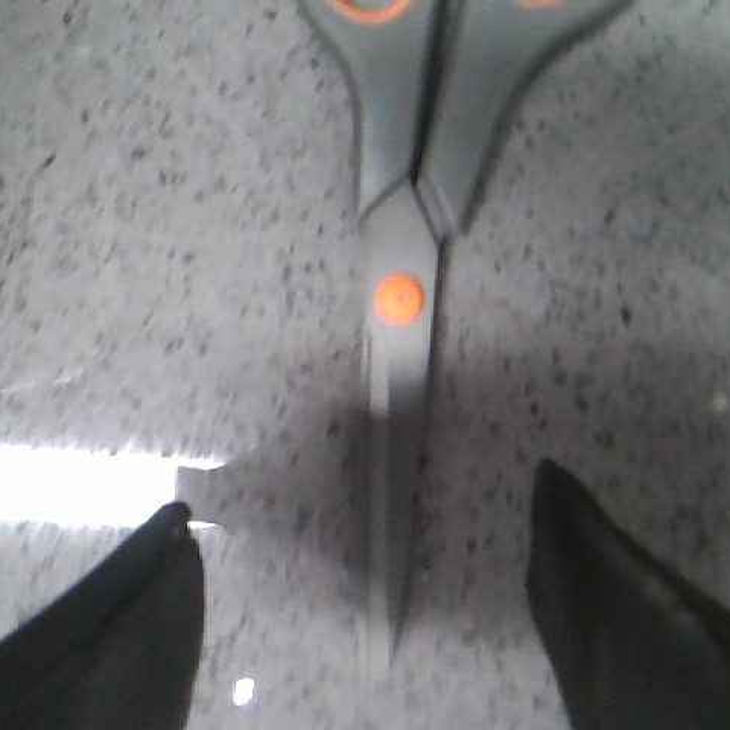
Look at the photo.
State whether the scissors appears to the right or left of the fingertips in the image.
[A] right [B] left
-> [A] right
Is the orange pivot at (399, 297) located at a straight-line distance of at most 0.03 m from the gripper's fingertips?
[A] Yes [B] No
-> [B] No
Judging by the image, which way, down or up, should the orange pivot go to reach the scissors?
[A] down [B] up
-> [B] up
